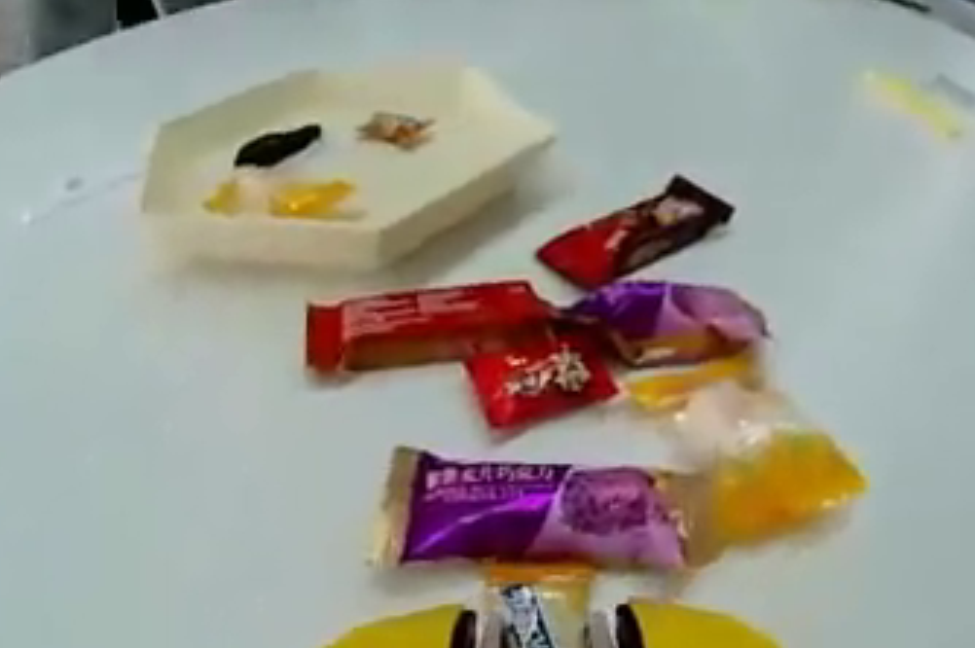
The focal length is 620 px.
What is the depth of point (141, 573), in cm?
13.8
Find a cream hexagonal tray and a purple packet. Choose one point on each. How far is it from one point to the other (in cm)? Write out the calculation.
Cream hexagonal tray: at (328, 103), depth ≈ 36.7 cm
Purple packet: at (497, 512), depth ≈ 14.9 cm
Offset in the image plane ≈ 22.3 cm
Depth offset = 36.7 - 14.9 = 21.8 cm
Straight-line distance = √(offset in the image plane² + depth offset²) = √(22.3² + 21.8²) = 31.2 cm
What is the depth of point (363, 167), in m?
0.32
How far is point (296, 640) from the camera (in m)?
0.13
